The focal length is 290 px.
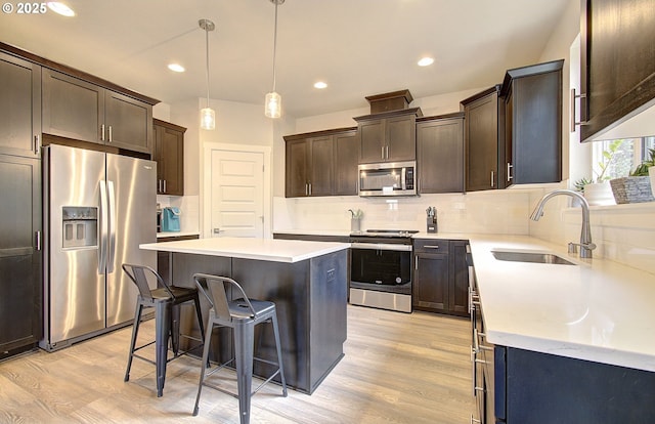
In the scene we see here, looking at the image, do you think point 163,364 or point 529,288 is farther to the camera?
point 163,364

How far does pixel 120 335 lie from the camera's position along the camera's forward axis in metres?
2.83

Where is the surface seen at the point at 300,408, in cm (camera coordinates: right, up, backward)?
(-17, -120, -177)

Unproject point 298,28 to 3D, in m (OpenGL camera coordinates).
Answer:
(-0.26, 1.62, -2.55)

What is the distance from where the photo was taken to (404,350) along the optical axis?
2.51 m

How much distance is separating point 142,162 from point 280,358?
8.61 feet

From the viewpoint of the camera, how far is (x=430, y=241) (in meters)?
3.43

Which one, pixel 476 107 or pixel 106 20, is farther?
pixel 476 107

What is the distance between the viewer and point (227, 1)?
222 cm

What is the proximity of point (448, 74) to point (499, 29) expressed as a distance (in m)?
0.84

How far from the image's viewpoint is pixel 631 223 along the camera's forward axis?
4.37 ft

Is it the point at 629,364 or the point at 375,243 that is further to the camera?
the point at 375,243

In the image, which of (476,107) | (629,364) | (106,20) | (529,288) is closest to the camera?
(629,364)

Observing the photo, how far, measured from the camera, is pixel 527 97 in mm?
2385

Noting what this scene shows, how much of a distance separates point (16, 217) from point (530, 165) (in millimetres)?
4256

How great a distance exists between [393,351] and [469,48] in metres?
2.96

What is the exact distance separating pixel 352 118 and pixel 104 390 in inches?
160

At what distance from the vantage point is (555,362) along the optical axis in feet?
1.95

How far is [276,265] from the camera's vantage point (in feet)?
6.47

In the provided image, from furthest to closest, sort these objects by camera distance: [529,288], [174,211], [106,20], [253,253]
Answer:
[174,211], [106,20], [253,253], [529,288]

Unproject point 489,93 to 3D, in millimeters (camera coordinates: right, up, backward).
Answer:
(1694, 1235, -3014)

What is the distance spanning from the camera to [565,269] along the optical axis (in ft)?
4.32

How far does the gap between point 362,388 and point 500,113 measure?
9.25 feet
